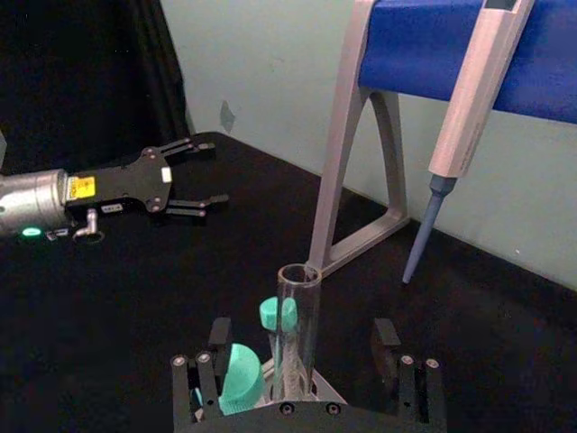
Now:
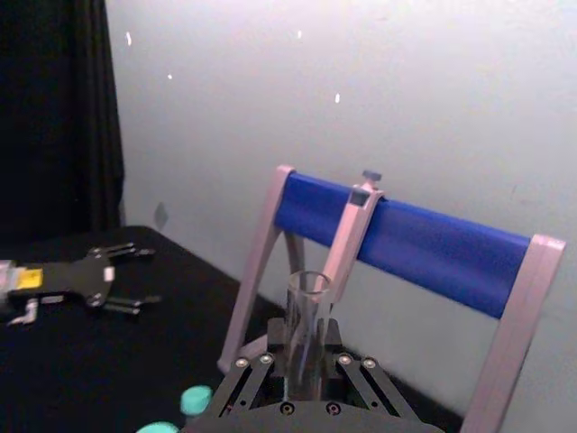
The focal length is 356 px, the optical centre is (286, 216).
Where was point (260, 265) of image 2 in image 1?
[344, 144]
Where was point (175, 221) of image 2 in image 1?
[242, 119]
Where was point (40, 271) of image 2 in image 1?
[93, 178]
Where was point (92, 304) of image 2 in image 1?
[152, 209]
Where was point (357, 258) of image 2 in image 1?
[494, 107]
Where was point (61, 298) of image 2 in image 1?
[120, 206]
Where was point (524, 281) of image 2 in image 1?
out of view
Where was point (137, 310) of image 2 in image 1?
[203, 212]
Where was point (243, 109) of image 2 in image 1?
out of view
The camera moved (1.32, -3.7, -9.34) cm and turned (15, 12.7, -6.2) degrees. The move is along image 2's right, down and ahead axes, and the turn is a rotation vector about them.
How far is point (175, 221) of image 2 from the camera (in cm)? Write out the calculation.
In image 1: (242, 119)
Lens distortion: small
Corrected for the turn = (242, 119) rotated by (-15, -12.7, 6.2) degrees = (167, 204)
Disparity in y = 204 - 221 = -17 px
Pixels from centre = 204 - 216 = -12 px
Depth = (focal length × move down - pixels from centre × move ahead) / disparity = (356 × (-3.7) - (-12) × (-9.34)) / (-17) = (-1317.2 - 112.08) / (-17) = -1429.28 / (-17) = 84.1 cm
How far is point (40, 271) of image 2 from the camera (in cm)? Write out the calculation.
In image 1: (93, 178)
Lens distortion: small
Corrected for the turn = (93, 178) rotated by (-15, -12.7, 6.2) degrees = (-24, 244)
Disparity in x = -24 - 40 = -64 px
Pixels from centre = -24 - 286 = -310 px
Depth = (focal length × move right - pixels from centre × move ahead) / disparity = (356 × 1.32 - (-310) × (-9.34)) / (-64) = (469.92 - 2895.4) / (-64) = -2425.48 / (-64) = 37.9 cm
